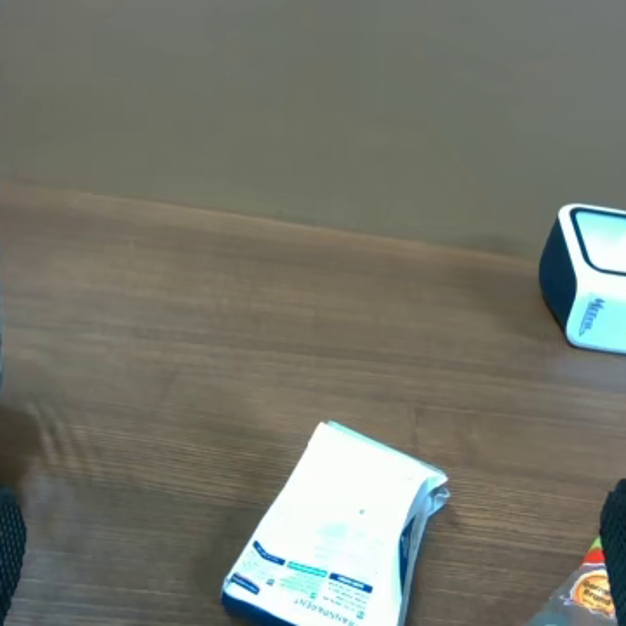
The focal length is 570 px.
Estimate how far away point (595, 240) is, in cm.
48.9
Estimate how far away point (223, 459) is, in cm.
32.7
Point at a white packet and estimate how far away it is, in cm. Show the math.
Position in the image: (324, 567)
Opposite edges: (268, 510), (410, 575)
Apparent span = √((410 − 268)² + (575 − 510)²) = 156 px
Physical span ≈ 7.2 cm
Depth = focal length × physical span ÷ apparent span = 570 × 7.2 ÷ 156 = 26.3 cm
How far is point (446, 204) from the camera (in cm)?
60.3
